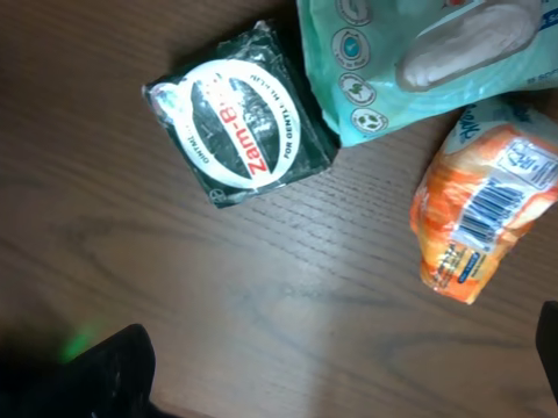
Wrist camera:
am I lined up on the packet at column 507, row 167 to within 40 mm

nope

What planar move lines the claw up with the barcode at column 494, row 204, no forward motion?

55 mm to the right, 19 mm up

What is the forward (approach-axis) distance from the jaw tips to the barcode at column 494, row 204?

approx. 45 mm

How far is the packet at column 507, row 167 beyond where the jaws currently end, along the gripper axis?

approx. 44 mm

